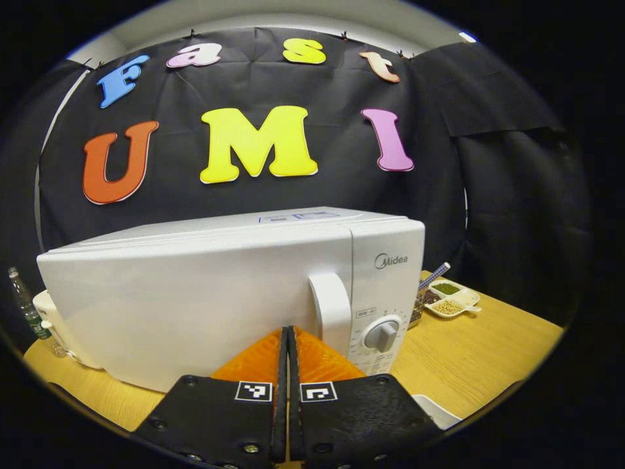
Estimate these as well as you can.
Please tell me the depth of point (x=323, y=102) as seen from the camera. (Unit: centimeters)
approx. 56.1 cm
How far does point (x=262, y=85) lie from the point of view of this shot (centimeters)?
approx. 49.7 cm
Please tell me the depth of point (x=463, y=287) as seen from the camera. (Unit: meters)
approx. 0.416 m
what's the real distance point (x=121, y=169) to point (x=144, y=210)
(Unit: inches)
approx. 7.0 in
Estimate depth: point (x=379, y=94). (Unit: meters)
approx. 0.597 m
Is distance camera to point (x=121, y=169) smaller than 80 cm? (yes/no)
yes
